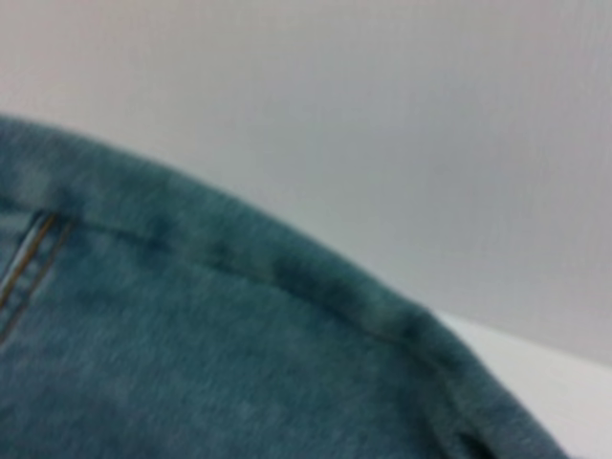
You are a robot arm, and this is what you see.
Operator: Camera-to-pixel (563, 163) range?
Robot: 27.4 cm.
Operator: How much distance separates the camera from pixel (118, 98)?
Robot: 40.5 cm.
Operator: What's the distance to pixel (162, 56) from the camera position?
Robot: 36.3 cm.
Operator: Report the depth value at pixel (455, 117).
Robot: 28.8 cm.
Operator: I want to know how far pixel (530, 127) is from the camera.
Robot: 27.3 cm.
